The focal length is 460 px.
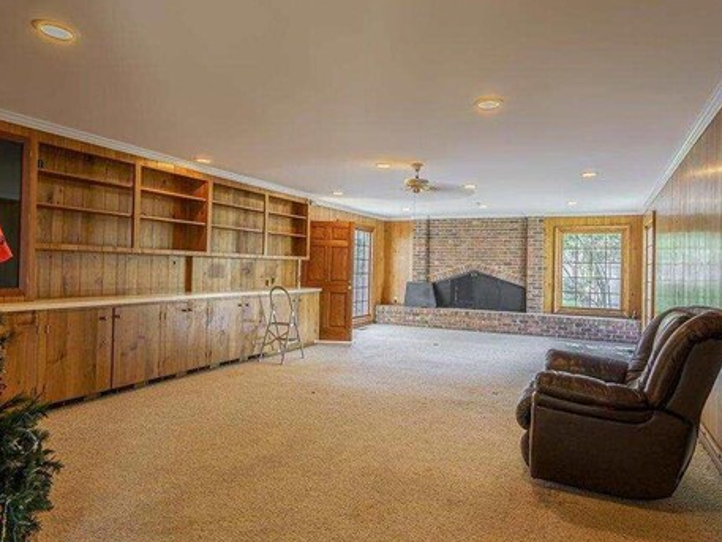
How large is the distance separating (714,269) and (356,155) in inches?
130

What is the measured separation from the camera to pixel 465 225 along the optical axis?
384 inches

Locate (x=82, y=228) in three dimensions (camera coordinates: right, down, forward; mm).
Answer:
(-2720, -428, 4716)

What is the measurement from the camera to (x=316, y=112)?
350 cm

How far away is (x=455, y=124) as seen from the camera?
3592 millimetres

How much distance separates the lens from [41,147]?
4.34 meters

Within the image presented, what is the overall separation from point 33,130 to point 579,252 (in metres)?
8.53

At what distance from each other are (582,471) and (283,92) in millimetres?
2935

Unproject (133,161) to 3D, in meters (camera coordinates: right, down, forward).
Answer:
(-2.37, -1.15, 4.97)

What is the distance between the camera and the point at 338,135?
408 centimetres

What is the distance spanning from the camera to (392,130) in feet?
12.7

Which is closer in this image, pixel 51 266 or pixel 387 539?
pixel 387 539

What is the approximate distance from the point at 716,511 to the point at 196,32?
3.61m

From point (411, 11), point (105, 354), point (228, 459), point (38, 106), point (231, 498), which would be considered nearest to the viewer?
point (411, 11)

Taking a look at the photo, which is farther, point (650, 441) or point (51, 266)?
point (51, 266)

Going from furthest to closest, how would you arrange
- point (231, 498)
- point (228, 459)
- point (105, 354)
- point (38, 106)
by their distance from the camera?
point (105, 354) > point (38, 106) > point (228, 459) > point (231, 498)

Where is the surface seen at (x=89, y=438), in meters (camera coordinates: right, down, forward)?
(-1.88, 1.16, 3.38)

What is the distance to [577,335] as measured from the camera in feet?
26.8

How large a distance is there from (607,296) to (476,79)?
23.7 feet

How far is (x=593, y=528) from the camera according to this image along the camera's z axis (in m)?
2.17

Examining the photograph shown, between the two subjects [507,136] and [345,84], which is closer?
[345,84]

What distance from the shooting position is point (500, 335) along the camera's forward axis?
28.0 feet

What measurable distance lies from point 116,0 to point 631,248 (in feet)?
28.6
